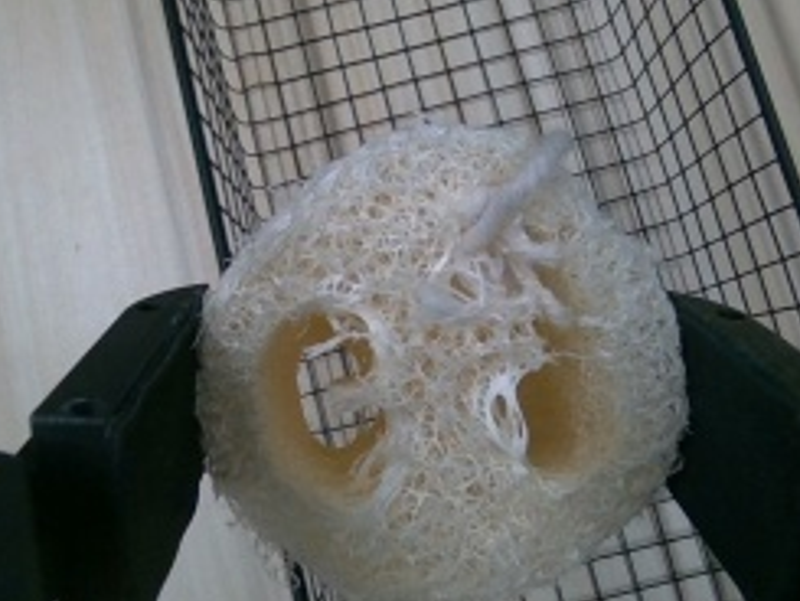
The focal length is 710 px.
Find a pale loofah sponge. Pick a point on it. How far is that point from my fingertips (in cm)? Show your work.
Where the fingertips would meet: pixel (414, 321), depth ≈ 11.2 cm
Pale loofah sponge: pixel (442, 266), depth ≈ 7.1 cm
Ahead = object depth - fingertip depth = 7.1 - 11.2 = -4.1 cm
Right of the fingertips ≈ 0.0 cm
Down from the fingertips ≈ -0.8 cm
Total distance = √(ahead² + right² + down²) = √((-4.1)² + 0.0² + (-0.8)²) = 4.2 cm
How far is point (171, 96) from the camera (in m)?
0.275
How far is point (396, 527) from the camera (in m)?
0.074
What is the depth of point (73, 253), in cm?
26.8
